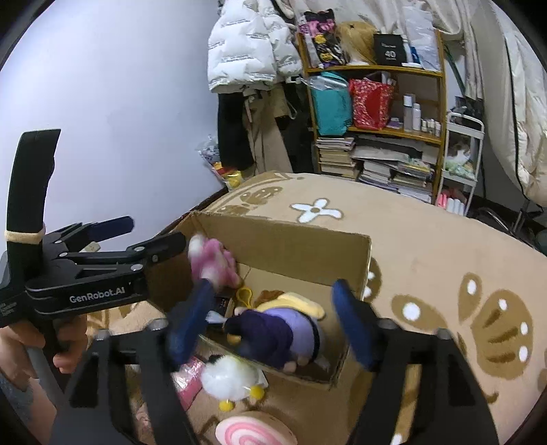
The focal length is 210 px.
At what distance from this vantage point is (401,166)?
89.8 centimetres

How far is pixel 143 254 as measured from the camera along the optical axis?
12.1cm

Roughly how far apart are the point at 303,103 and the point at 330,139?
31.3 centimetres

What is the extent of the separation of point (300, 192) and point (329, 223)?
0.142m

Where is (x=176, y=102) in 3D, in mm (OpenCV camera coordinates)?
(-558, -723, 974)

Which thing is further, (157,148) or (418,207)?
(157,148)

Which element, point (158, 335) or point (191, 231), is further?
point (191, 231)

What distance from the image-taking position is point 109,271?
9.6 centimetres

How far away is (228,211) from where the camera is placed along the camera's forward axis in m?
0.522

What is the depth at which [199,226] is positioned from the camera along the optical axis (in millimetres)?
308

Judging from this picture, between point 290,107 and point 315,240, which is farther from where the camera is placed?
point 290,107

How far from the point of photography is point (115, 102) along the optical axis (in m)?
0.720

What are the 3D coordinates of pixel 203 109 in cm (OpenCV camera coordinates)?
(-42.4, -72.5, 111.2)

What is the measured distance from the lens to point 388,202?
419 mm

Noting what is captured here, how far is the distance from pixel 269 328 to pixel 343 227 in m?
0.288

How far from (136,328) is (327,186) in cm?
52.0

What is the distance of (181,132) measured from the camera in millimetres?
1075

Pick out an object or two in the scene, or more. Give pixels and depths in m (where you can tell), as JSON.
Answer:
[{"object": "pink swirl cushion", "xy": [253, 431]}, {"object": "purple plush", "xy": [283, 329], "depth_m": 0.141}, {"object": "open cardboard box", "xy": [283, 228], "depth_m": 0.237}, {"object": "blurred pink plush", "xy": [212, 260]}]
